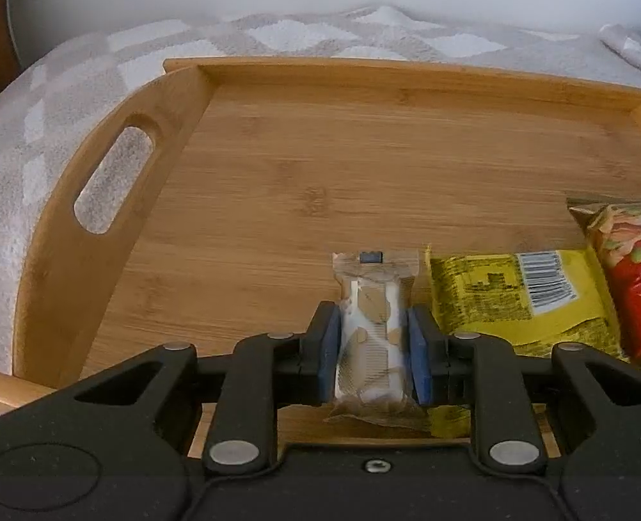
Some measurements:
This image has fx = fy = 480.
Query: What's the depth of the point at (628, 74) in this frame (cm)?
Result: Estimated at 36.5 cm.
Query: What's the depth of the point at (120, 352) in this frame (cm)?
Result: Estimated at 17.7 cm.
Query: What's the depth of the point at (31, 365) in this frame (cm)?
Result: Estimated at 15.4 cm.
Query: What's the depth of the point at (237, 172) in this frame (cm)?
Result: Estimated at 24.5 cm.
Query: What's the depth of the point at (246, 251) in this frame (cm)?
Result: Estimated at 20.9 cm.
